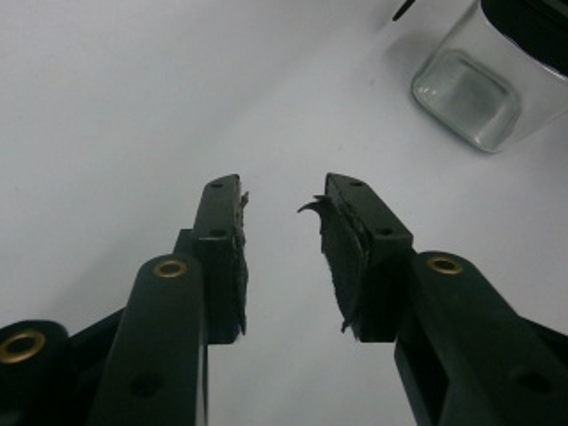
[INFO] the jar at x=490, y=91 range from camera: 21 cm
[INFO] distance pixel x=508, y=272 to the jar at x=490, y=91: 10 cm
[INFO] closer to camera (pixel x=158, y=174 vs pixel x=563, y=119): pixel x=158, y=174
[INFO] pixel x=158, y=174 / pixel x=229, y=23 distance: 11 cm
